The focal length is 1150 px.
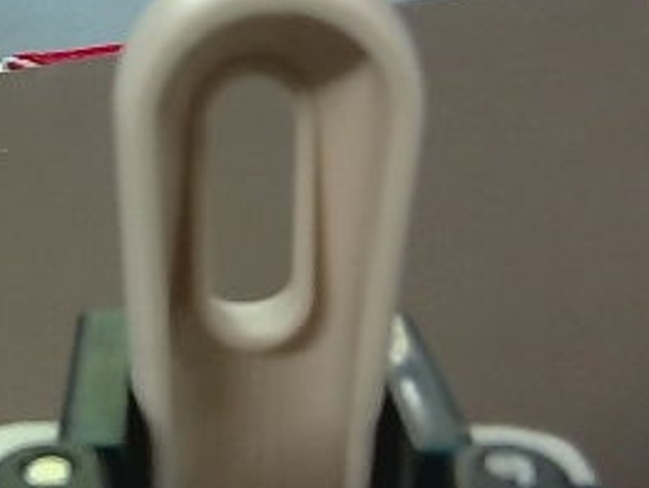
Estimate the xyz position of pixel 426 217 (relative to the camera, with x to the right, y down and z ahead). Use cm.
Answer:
(4.4, -1.2, 51.6)

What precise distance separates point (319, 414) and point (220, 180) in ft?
1.260

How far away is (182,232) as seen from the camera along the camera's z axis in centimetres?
13.1

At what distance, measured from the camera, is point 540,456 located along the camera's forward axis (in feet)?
0.389

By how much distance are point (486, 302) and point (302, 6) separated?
394 mm

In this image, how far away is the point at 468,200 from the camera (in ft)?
1.696

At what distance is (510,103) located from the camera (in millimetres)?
533

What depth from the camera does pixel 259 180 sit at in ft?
1.701

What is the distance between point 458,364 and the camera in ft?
1.611

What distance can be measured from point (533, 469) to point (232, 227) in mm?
401

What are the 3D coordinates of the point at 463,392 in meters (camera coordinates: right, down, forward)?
(0.055, 0.059, 0.488)

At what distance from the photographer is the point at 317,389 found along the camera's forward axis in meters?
0.140

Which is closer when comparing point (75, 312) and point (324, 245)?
point (324, 245)

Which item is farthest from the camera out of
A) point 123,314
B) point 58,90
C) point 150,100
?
point 58,90

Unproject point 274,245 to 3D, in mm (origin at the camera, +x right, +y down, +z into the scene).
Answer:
(-22, 1, 509)

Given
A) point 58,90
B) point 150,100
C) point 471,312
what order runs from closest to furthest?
point 150,100
point 471,312
point 58,90

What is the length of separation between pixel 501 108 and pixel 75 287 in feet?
0.682

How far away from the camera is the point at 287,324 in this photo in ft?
0.456

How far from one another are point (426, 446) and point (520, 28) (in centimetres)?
44.4

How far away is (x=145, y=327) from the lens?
13.2cm

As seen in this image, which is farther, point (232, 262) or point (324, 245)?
point (232, 262)

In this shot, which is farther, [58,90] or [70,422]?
[58,90]

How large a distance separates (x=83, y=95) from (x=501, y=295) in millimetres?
214
